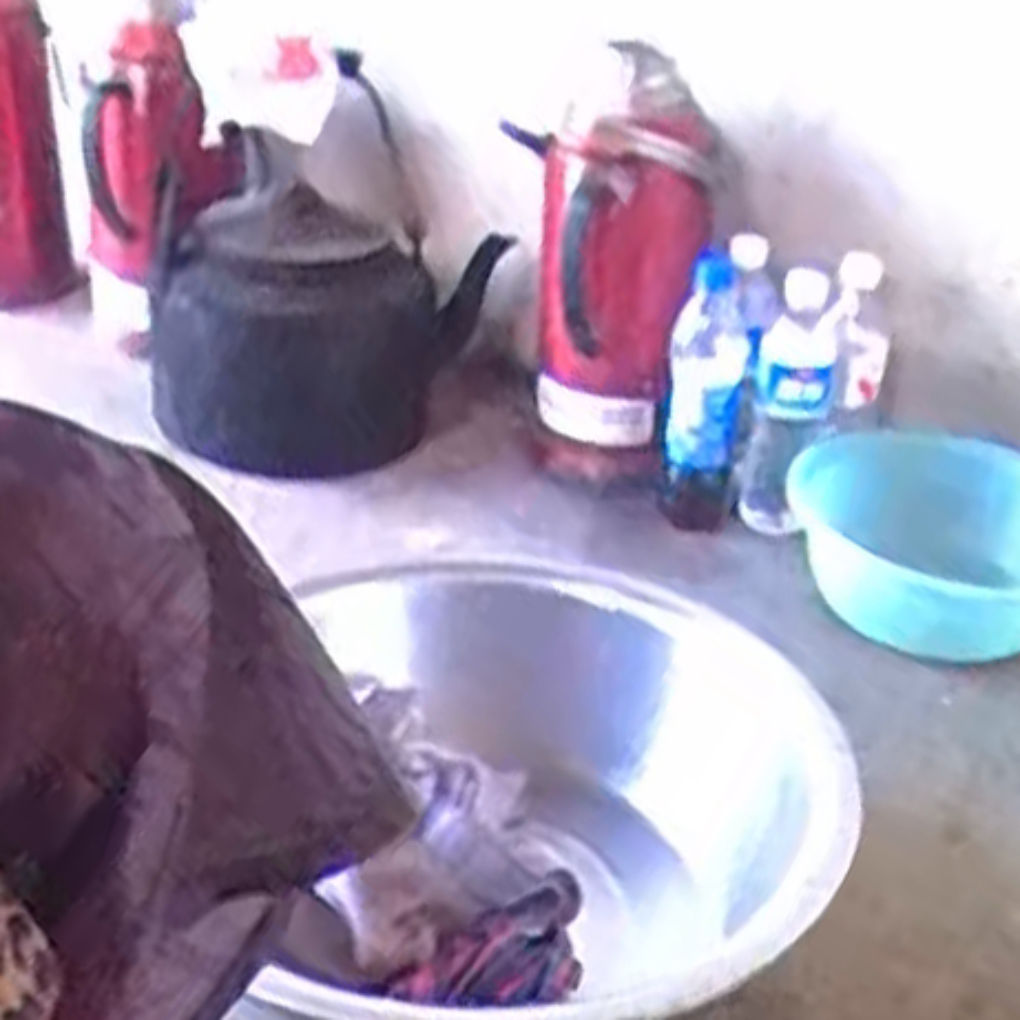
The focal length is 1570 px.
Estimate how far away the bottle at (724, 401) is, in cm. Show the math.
Endpoints: (743, 233), (681, 529)
True size ≈ 26.1 cm
Size in the image = √((743 - 681)² + (529 - 233)²) = 302 px
Depth = focal length · true size / size in the image = 1570 · 26.1 / 302 = 135.7 cm
